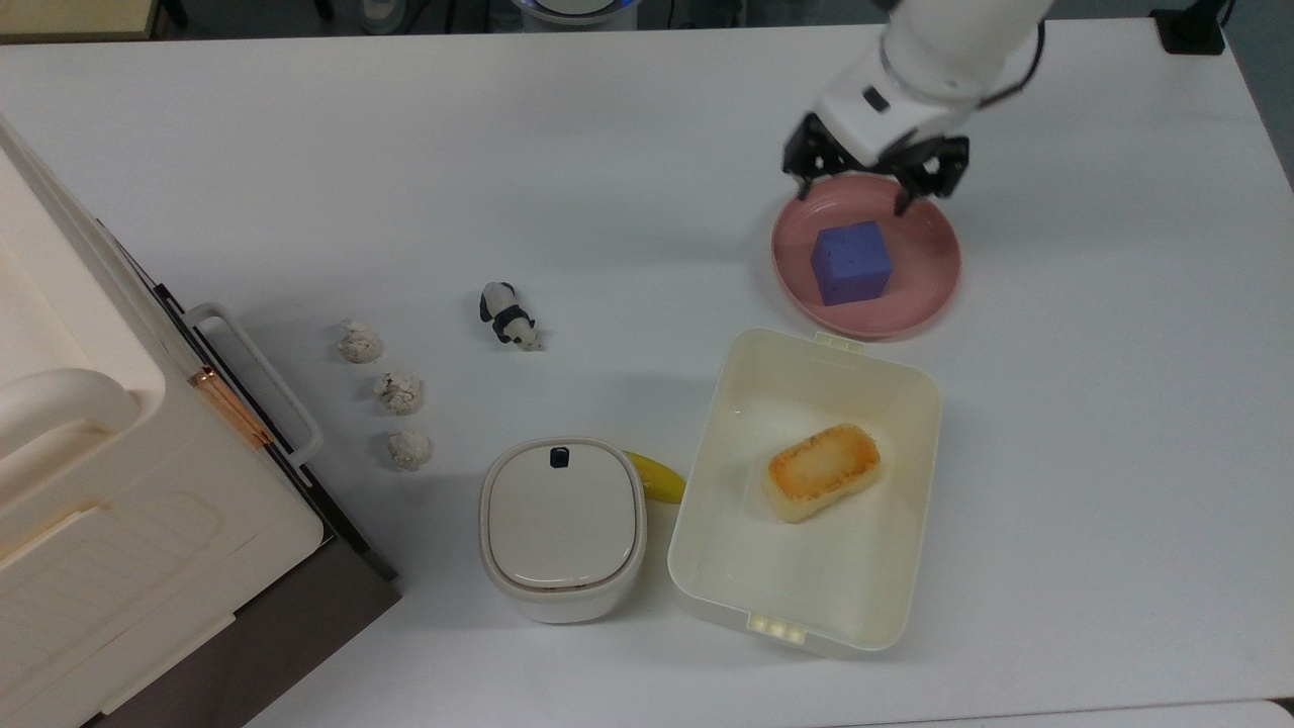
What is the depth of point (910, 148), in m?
0.701
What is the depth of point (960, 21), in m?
0.564
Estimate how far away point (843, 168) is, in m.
0.774
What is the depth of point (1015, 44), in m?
0.585
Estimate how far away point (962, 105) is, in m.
0.640
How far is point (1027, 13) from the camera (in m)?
0.554
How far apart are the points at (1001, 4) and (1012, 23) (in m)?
0.020
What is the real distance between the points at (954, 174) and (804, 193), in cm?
13.3
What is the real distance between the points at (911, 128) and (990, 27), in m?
0.093
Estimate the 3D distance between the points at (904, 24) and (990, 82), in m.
0.076
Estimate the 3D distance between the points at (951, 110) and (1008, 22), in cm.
9.2
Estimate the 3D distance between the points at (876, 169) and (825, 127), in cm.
6.3
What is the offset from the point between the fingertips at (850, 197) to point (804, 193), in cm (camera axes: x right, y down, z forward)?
-4.7, 0.0, -1.8
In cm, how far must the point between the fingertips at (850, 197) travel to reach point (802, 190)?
5.3
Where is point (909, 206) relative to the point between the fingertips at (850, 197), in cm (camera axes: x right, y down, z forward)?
5.2, 1.1, -1.2
